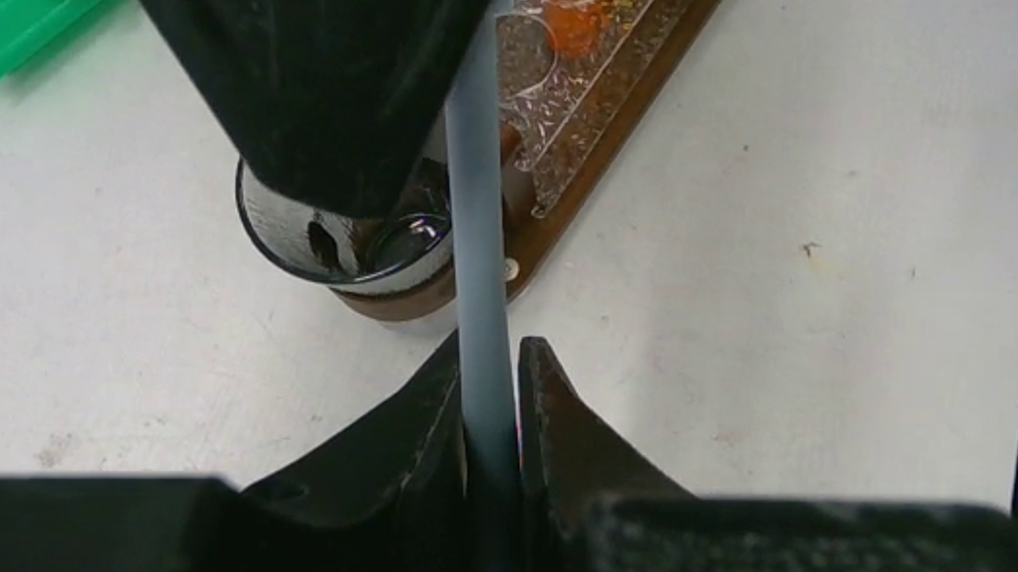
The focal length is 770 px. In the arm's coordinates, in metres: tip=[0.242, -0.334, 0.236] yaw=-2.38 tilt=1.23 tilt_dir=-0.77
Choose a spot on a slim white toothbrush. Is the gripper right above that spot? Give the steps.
Slim white toothbrush: pixel (479, 234)
Spot straight below the gripper: (501, 349)
Offset right in the picture ≈ 0.003 m
Offset up in the picture ≈ 0.004 m
Picture right, in the arm's axes = (cos(yaw), sin(yaw)) = (cos(-2.38), sin(-2.38)) = (-0.724, -0.690)
Picture up, in the arm's axes = (-sin(yaw), cos(yaw)) = (0.690, -0.724)
Move = offset right * picture right + offset up * picture up = 0.003 * (-0.724, -0.690) + 0.004 * (0.690, -0.724) = (0.001, -0.005) m
Goal = tip + move = (0.242, -0.334) + (0.001, -0.005) = (0.243, -0.339) m
Length of the move = sqrt(0.001^2 + (-0.005)^2) = 0.005 m
Lined up (within 0.02 m)? 0.005 < 0.02, so yes
